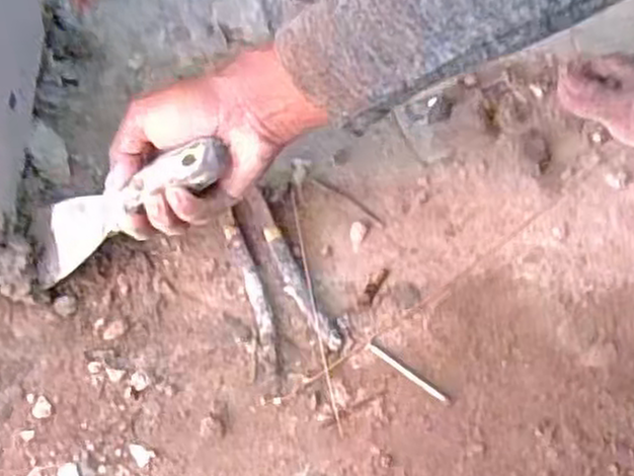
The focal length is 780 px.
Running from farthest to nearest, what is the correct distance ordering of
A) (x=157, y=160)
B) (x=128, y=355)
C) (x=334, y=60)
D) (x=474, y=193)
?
(x=474, y=193)
(x=128, y=355)
(x=157, y=160)
(x=334, y=60)

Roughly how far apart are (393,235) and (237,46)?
0.229 metres

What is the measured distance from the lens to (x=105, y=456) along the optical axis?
55.6 centimetres

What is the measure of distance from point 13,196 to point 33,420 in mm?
180

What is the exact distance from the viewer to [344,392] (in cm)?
58.6

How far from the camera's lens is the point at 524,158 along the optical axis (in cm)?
69.8

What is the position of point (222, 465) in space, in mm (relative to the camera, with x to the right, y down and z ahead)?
(-70, 168, 556)

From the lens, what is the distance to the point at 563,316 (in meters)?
0.628

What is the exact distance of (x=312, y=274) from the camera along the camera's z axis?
2.071ft

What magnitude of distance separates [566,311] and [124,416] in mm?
354

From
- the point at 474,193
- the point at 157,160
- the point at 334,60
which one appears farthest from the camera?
the point at 474,193

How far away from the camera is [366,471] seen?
56.1 cm

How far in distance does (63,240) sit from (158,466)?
18.6 centimetres

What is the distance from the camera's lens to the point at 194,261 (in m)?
0.642

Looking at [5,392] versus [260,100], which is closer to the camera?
[260,100]

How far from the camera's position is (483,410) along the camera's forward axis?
0.589 metres

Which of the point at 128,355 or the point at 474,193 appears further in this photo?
the point at 474,193

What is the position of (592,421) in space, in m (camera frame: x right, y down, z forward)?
(0.204, 0.138, 0.586)

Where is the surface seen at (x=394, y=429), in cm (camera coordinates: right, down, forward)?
(5.7, 14.4, 57.8)

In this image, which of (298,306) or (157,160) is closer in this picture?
(157,160)

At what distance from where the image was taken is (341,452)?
22.29 inches

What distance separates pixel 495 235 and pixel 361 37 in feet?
0.843

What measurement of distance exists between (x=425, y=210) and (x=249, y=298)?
169 millimetres
